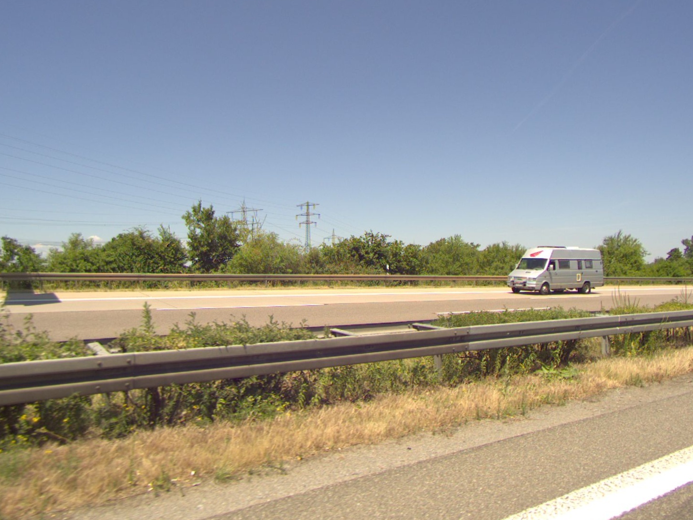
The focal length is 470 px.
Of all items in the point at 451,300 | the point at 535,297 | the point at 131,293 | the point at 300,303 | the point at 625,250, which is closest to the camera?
the point at 300,303

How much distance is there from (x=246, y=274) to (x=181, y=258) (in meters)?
4.02

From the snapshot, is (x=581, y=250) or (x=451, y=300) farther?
(x=581, y=250)

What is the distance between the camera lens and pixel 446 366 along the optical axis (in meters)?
6.40

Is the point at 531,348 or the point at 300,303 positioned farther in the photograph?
the point at 300,303

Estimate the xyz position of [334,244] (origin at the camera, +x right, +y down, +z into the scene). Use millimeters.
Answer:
(-883, -1023, 31857)

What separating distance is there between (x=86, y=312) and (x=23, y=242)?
44.9ft

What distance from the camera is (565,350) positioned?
7519mm

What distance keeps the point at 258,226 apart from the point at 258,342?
77.2 ft

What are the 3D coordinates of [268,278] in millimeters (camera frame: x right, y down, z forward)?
(-4622, 1060, 27419)

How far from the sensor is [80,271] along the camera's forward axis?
63.6ft

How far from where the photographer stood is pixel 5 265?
2108 cm

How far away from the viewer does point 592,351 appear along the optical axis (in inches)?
312

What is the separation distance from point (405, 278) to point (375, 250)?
2863 mm

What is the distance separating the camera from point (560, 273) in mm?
27709

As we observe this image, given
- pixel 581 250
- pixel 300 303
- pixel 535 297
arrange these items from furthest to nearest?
1. pixel 581 250
2. pixel 535 297
3. pixel 300 303

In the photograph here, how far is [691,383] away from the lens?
256 inches

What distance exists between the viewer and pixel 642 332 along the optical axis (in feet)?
29.0

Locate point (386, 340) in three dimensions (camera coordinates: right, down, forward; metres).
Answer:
(0.45, 0.87, 5.37)

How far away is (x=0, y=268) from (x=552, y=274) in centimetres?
2831

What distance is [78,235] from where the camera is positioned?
81.2ft

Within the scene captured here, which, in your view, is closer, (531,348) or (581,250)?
(531,348)

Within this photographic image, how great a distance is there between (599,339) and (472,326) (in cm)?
376
